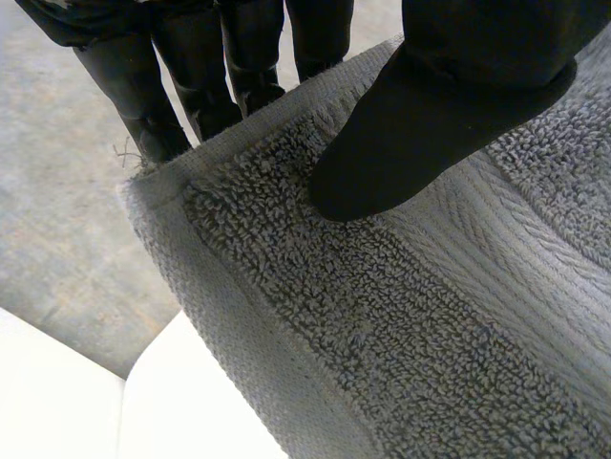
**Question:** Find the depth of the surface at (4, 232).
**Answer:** 48.4 centimeters

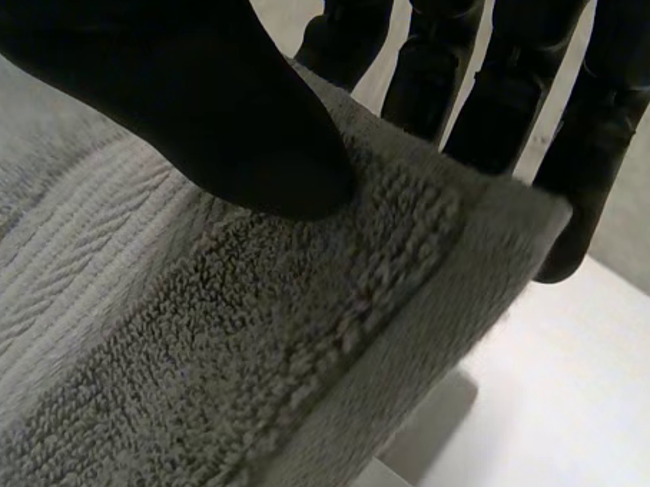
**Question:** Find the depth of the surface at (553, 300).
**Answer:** 45.3 centimeters

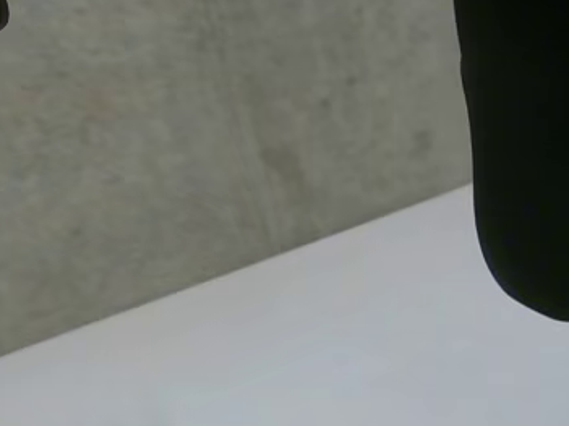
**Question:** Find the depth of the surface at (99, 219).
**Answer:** 66.6 centimeters

